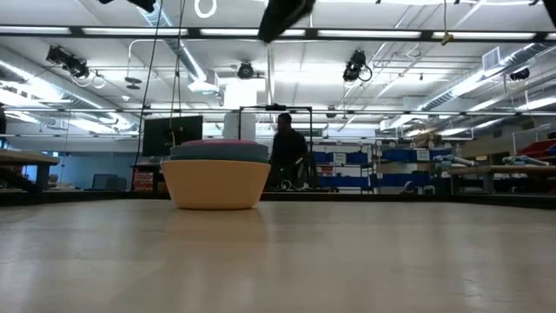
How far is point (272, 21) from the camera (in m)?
0.381
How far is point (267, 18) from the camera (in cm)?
38.1
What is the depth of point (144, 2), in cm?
45.7
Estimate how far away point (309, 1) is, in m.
0.442
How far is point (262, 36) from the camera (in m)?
0.393
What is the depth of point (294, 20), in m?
0.419
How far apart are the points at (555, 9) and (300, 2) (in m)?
0.346
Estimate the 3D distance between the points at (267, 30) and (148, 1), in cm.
20.1
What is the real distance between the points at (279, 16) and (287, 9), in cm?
1.3
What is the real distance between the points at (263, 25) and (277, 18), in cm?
2.1
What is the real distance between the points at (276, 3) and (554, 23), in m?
0.381
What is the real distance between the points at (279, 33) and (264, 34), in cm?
4.0
